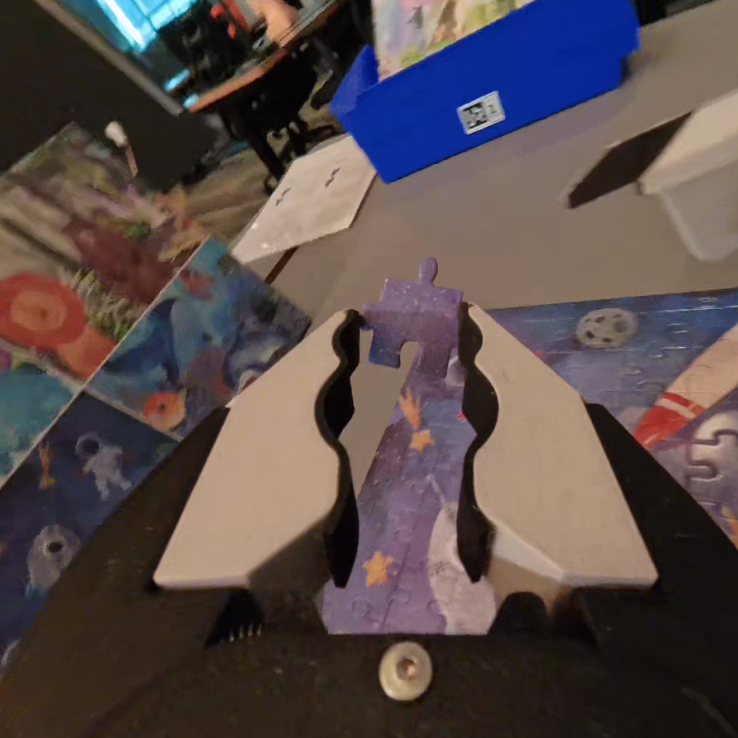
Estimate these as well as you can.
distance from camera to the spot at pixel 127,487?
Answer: ~0.313 m.
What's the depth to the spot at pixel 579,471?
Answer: ~0.077 m.
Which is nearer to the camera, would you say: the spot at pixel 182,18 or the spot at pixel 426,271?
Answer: The spot at pixel 426,271.
